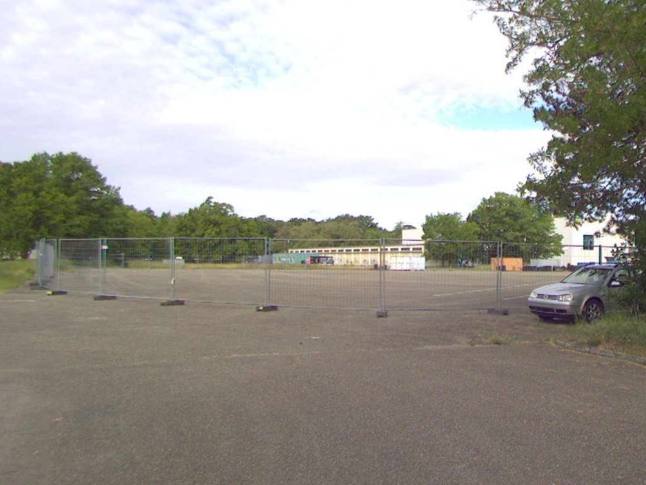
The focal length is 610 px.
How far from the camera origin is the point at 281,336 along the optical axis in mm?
11717

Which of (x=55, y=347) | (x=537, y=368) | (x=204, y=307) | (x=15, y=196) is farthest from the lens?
(x=15, y=196)

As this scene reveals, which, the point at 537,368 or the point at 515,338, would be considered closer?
the point at 537,368

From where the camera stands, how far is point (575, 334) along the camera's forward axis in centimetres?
1119

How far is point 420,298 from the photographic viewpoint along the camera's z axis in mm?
21408

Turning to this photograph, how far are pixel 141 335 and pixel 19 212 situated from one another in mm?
67141

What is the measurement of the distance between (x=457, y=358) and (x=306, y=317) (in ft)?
21.0

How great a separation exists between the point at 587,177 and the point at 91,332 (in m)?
10.6

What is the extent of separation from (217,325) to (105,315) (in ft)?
11.8

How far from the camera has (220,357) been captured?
9.26m

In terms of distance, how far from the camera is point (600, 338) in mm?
10291

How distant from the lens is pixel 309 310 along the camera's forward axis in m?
16.6

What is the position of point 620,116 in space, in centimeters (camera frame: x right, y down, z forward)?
(540, -221, 1062)

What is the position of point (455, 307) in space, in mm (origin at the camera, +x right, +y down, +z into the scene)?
(3857, 1810, 17366)

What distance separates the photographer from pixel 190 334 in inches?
466

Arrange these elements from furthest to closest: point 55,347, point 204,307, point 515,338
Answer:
point 204,307 > point 515,338 > point 55,347

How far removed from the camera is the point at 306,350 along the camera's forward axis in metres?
9.99

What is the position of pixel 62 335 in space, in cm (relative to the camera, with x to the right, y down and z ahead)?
(-462, 162, 1177)

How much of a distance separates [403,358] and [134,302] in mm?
12067

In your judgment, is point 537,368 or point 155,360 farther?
point 155,360

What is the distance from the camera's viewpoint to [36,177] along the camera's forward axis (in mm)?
75883

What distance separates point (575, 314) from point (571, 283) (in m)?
2.08

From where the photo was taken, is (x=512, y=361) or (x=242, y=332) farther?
(x=242, y=332)
